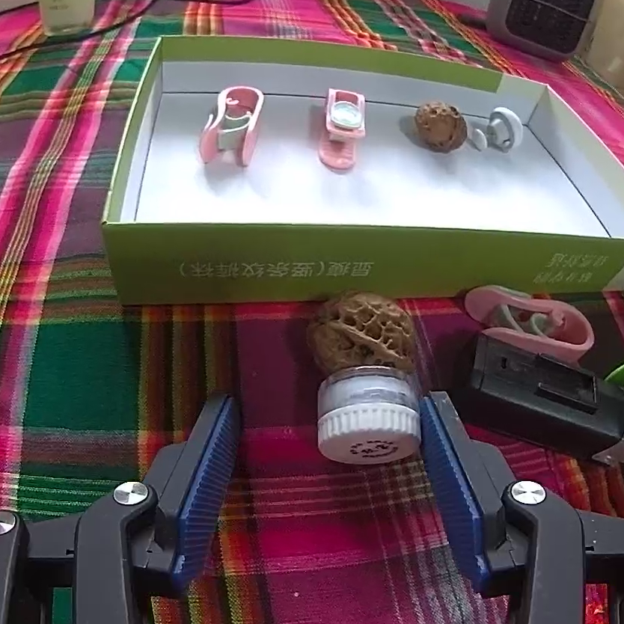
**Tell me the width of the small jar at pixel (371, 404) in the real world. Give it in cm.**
2.5

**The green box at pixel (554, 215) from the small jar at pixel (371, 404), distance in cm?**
16.9

